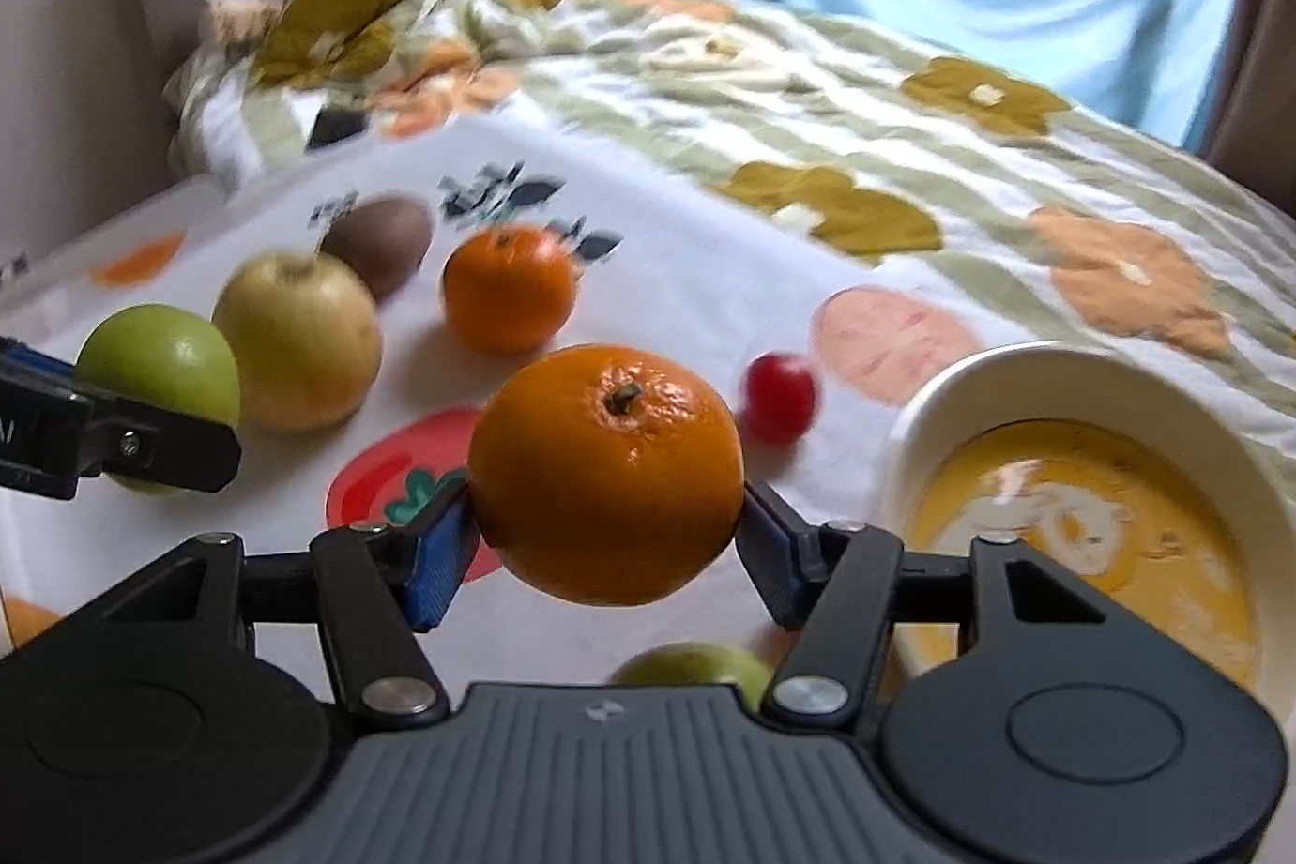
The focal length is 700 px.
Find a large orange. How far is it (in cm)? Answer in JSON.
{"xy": [604, 460], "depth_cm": 11.8}
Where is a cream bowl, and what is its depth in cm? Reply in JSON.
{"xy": [1012, 383], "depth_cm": 24.4}
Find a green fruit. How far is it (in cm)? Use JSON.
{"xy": [678, 662], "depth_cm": 15.7}
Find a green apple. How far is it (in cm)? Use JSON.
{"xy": [167, 357], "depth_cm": 16.2}
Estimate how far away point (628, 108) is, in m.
0.956
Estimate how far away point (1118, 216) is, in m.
0.721
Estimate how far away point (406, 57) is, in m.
1.008
